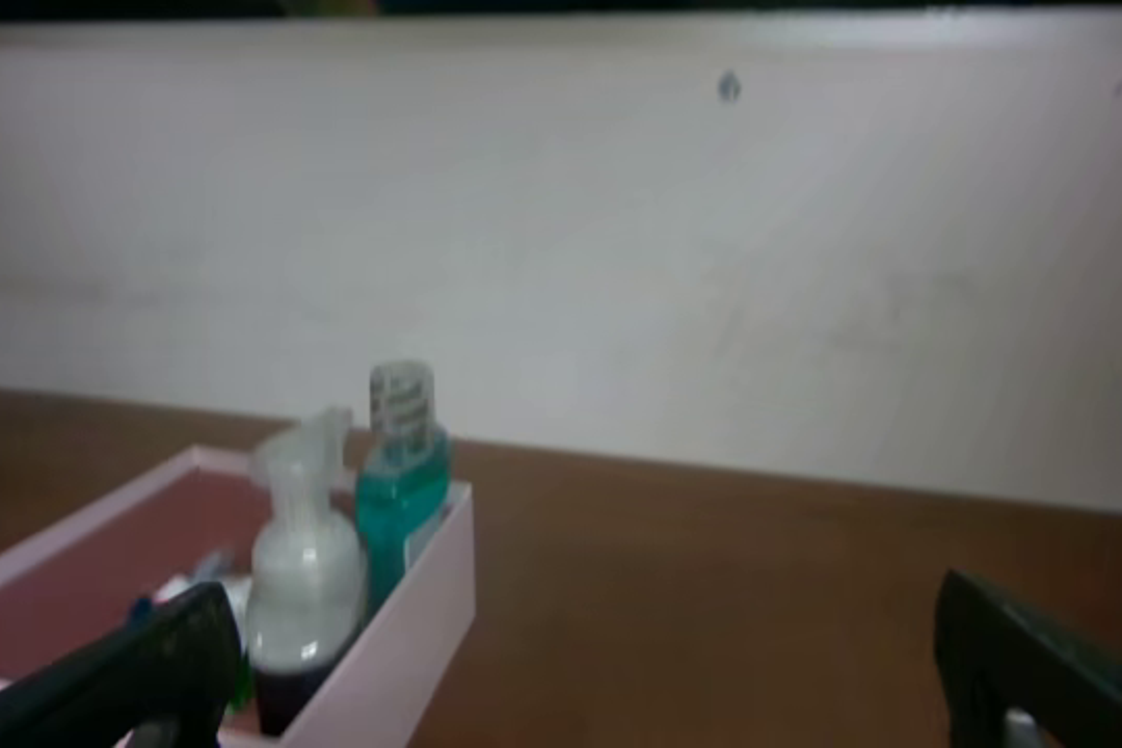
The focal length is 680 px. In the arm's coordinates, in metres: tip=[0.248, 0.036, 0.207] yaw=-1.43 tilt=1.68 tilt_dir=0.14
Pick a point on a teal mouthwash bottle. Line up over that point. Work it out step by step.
Teal mouthwash bottle: pixel (404, 478)
Spot straight below the gripper: below the image
Offset right in the image ≈ -0.074 m
Offset up in the image ≈ 0.213 m
Image right, in the arm's axes = (cos(yaw), sin(yaw)) = (cos(-1.43), sin(-1.43)) = (0.140, -0.990)
Image up, in the arm's axes = (-sin(yaw), cos(yaw)) = (0.990, 0.140)
Move = offset right * image right + offset up * image up = -0.074 * (0.140, -0.990) + 0.213 * (0.990, 0.140) = (0.201, 0.103) m
Target = tip + move = (0.248, 0.036) + (0.201, 0.103) = (0.449, 0.139) m
Distance to move = sqrt(0.201^2 + 0.103^2) = 0.226 m
Already lined up (within 0.02 m)? 0.226 >= 0.02, so no
